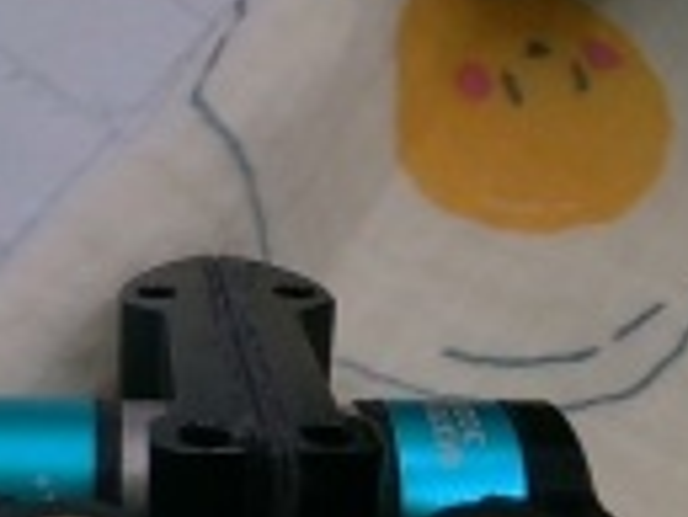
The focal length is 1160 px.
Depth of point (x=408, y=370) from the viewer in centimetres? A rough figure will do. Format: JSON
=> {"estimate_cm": 11}
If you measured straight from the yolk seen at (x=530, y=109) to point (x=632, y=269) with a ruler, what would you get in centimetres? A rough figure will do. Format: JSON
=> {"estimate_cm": 2}
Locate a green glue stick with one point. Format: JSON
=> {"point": null}
